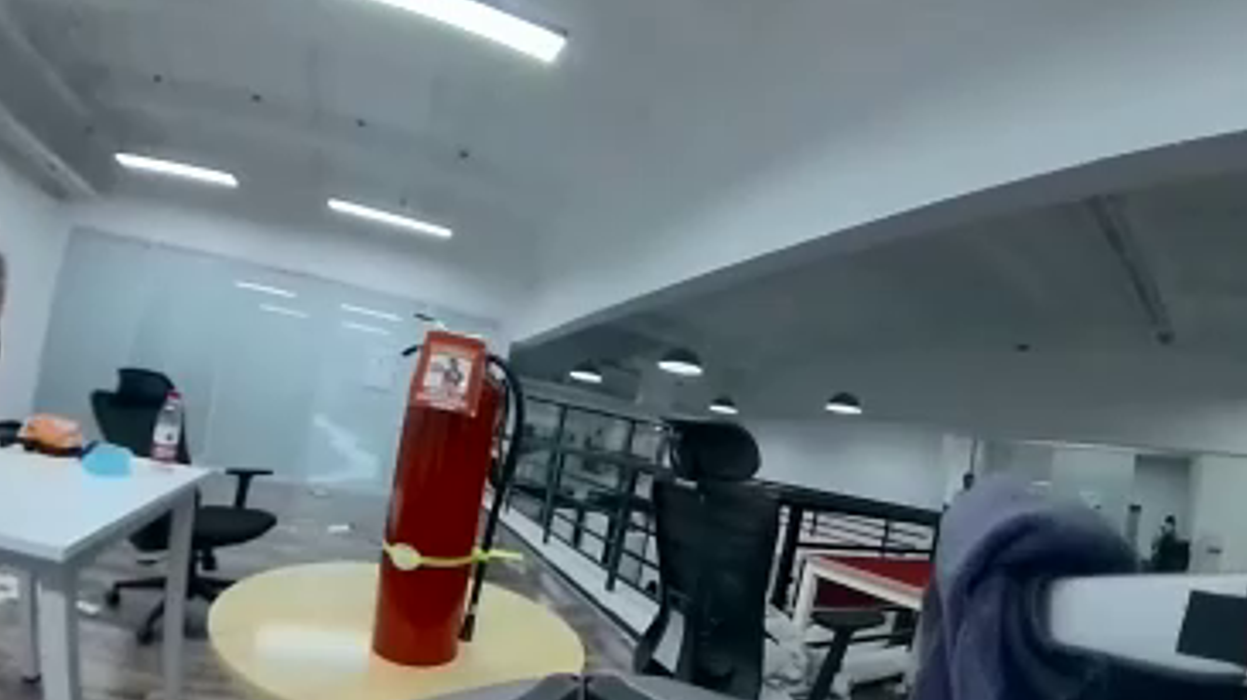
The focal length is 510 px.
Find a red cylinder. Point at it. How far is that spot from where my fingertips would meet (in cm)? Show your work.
Where the fingertips would meet: pixel (614, 664), depth ≈ 11.0 cm
Red cylinder: pixel (449, 428), depth ≈ 68.2 cm
Ahead = object depth − fingertip depth = 68.2 − 11.0 = 57.2 cm
Right of the fingertips ≈ -18.2 cm
Down from the fingertips ≈ -5.2 cm
Total distance = √(ahead² + right² + down²) = √(57.2² + (-18.2)² + (-5.2)²) = 60.3 cm
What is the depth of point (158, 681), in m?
1.38
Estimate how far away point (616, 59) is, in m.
3.18
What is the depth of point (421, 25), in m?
3.07
